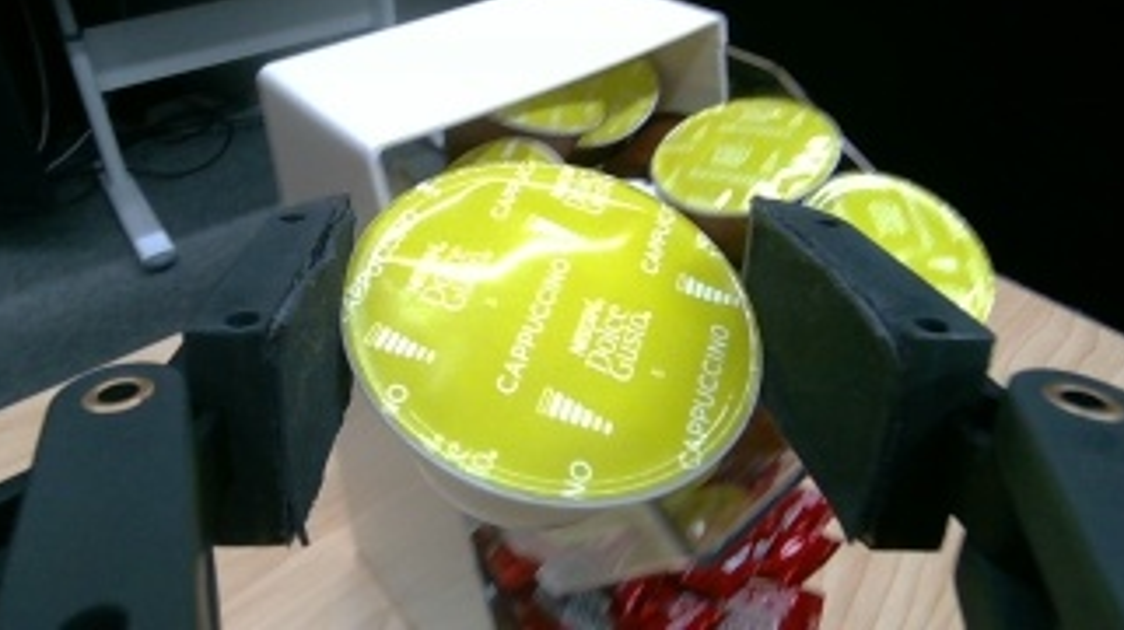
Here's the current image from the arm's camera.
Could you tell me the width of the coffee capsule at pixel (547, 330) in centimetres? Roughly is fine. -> 5
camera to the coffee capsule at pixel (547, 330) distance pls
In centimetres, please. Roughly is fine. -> 9
